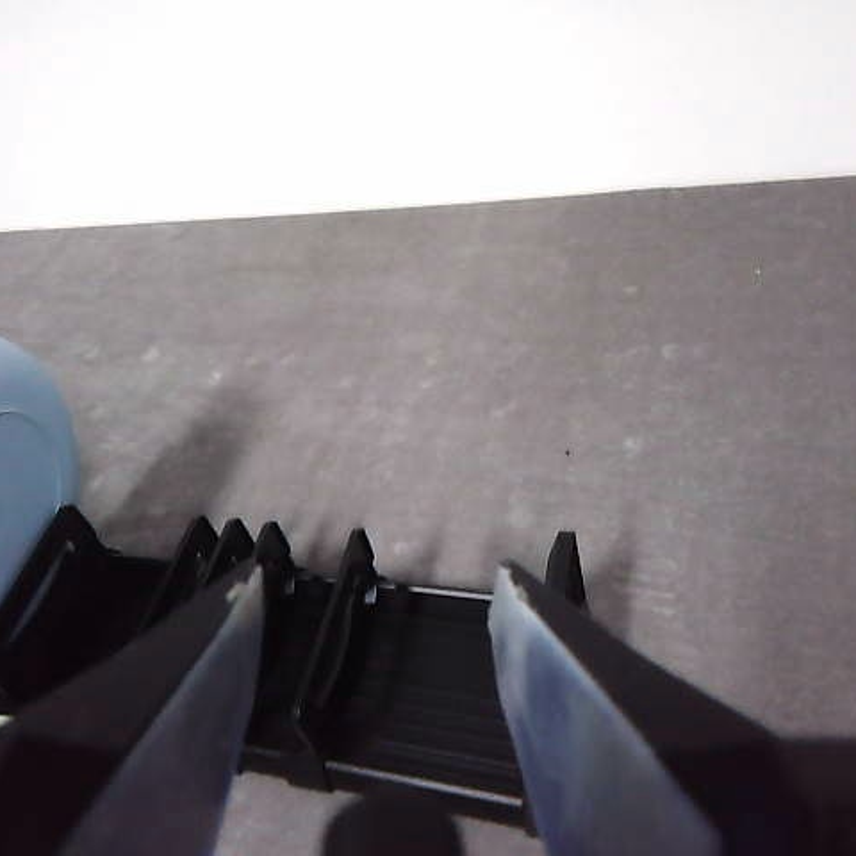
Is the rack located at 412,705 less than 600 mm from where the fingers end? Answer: Yes
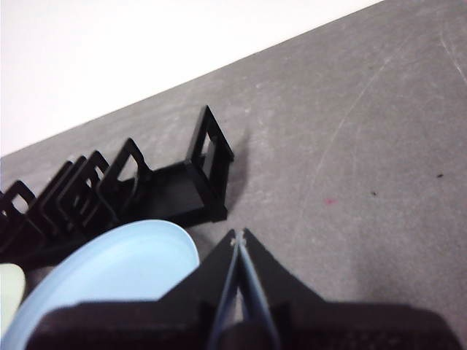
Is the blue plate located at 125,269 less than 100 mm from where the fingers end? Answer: No
